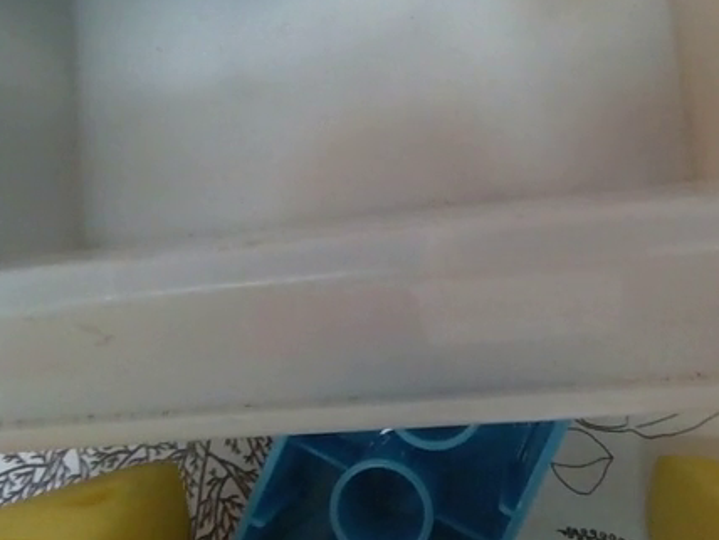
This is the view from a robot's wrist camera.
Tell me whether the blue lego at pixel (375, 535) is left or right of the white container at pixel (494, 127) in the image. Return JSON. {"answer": "left"}
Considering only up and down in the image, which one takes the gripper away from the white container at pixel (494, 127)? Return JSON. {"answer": "down"}
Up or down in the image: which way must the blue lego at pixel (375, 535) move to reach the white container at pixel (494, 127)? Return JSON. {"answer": "up"}
